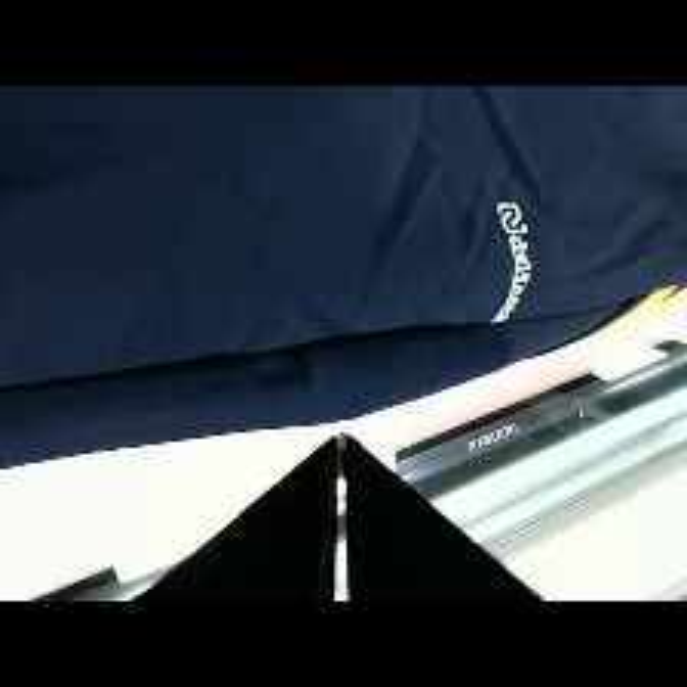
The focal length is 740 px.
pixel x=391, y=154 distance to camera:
26 centimeters.
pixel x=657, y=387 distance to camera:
39 centimeters.
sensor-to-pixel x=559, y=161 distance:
30 centimeters.
